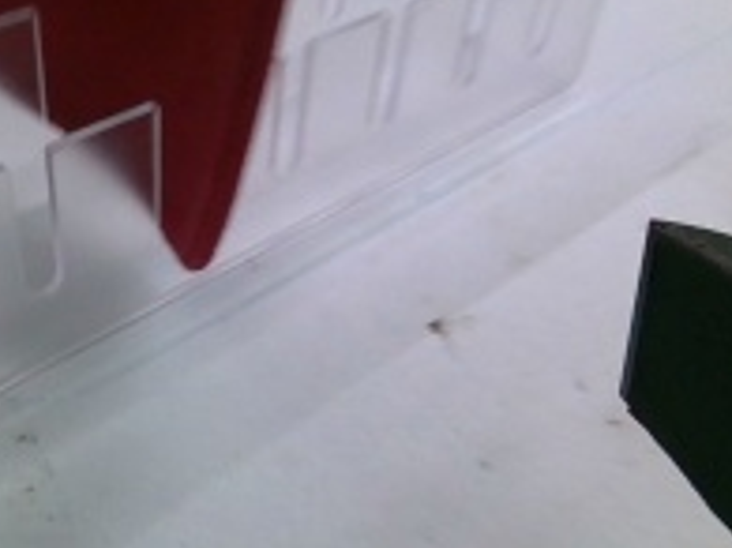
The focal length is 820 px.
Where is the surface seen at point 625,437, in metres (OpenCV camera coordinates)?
(0.063, 0.040, 0.219)

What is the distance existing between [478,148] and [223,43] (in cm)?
16.0

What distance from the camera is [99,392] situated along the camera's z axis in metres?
0.207

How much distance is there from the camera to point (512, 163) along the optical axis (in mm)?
297

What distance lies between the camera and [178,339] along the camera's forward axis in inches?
8.76

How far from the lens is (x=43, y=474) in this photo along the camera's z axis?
0.188 meters

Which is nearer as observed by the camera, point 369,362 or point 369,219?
point 369,362

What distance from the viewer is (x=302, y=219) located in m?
0.257

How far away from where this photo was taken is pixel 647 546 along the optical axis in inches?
7.79

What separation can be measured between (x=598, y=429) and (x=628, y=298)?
2.03 inches

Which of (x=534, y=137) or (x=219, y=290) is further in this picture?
(x=534, y=137)

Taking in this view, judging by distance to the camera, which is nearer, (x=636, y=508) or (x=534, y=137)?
(x=636, y=508)

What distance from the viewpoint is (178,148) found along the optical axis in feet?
0.607

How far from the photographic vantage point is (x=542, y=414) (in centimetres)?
22.0

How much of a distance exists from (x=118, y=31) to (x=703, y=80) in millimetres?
254

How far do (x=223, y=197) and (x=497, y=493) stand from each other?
0.311 ft

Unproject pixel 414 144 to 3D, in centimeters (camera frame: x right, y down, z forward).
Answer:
(1.5, -4.3, 27.6)

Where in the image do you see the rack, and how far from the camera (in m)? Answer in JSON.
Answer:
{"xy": [407, 16], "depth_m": 0.236}
